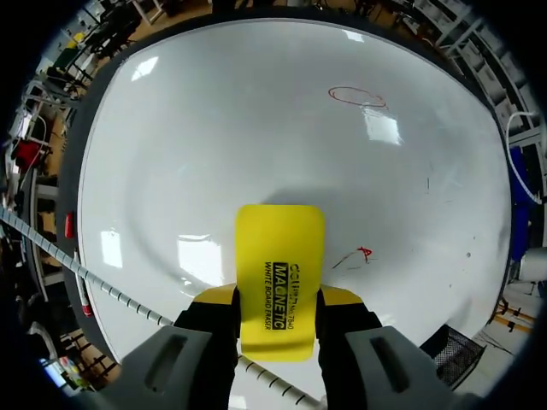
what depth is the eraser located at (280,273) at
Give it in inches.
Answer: The eraser located at (280,273) sits about 3.4in away.
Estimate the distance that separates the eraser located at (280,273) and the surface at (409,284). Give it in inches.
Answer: 5.9in
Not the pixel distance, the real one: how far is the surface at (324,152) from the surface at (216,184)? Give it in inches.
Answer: Around 3.6in.
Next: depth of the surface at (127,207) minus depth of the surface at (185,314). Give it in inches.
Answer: by 3.0in
